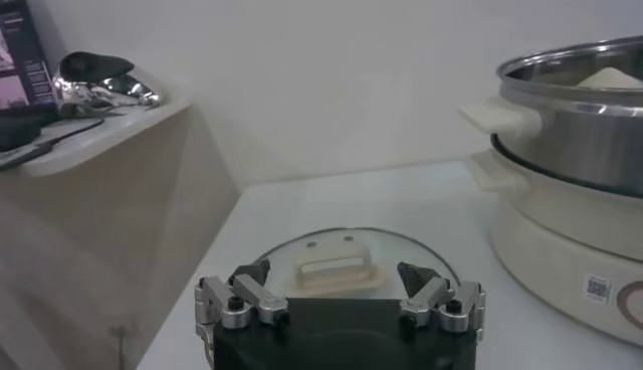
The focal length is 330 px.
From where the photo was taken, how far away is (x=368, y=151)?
2.254 feet

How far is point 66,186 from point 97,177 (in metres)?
0.095

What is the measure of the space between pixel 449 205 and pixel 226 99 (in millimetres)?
473

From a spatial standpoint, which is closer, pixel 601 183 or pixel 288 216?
pixel 601 183

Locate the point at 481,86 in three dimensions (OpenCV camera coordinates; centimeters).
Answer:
(29.6, -18.5, 61.2)

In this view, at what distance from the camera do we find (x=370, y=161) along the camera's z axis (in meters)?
0.696

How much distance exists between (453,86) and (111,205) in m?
0.825

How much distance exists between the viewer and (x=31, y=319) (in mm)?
1005

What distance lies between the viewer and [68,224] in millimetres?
847

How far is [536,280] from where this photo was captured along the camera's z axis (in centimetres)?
33.8

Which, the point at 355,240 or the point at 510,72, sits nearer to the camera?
the point at 510,72

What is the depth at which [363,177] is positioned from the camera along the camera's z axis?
0.675 m

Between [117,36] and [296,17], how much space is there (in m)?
0.359

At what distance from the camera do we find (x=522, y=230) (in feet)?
1.114

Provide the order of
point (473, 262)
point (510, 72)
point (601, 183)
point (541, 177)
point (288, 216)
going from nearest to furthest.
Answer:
point (601, 183) → point (541, 177) → point (510, 72) → point (473, 262) → point (288, 216)

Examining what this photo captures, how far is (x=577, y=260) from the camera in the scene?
290 millimetres

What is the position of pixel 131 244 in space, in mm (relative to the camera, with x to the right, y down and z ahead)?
(-501, 152, 856)

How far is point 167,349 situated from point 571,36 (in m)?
0.768

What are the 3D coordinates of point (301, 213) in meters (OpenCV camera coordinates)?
(-0.038, 0.048, 0.591)

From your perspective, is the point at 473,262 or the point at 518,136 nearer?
the point at 518,136

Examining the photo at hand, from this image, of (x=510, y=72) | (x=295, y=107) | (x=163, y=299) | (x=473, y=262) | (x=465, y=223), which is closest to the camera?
(x=510, y=72)

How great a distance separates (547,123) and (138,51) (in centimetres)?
70.1

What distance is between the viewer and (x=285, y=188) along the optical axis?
2.280 ft
